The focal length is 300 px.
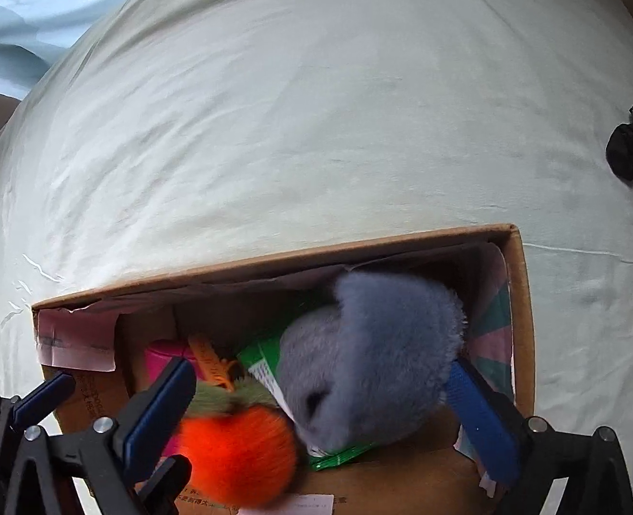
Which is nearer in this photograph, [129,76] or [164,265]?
[164,265]

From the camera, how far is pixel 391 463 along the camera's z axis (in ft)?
0.535

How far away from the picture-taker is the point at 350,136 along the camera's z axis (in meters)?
0.201

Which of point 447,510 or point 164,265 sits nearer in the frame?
point 447,510

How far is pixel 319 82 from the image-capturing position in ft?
0.687

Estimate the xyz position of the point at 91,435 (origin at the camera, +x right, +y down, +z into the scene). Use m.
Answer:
(-0.064, 0.049, 0.053)

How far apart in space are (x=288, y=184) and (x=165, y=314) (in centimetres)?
14.2

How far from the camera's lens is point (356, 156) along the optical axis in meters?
0.199

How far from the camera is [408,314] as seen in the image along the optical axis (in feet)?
0.336

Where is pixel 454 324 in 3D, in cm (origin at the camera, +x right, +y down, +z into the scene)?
(5.5, 2.6, 10.5)

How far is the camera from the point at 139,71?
0.255m

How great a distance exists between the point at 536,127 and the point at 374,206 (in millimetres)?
156

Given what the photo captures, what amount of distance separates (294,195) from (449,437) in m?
0.207

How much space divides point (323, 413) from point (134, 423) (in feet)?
0.241

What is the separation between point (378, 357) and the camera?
0.323 feet

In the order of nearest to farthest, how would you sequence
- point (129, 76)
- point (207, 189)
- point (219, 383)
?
1. point (219, 383)
2. point (207, 189)
3. point (129, 76)

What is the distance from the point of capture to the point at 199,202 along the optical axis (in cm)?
22.3

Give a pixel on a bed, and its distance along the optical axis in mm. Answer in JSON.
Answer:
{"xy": [318, 118], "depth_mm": 207}
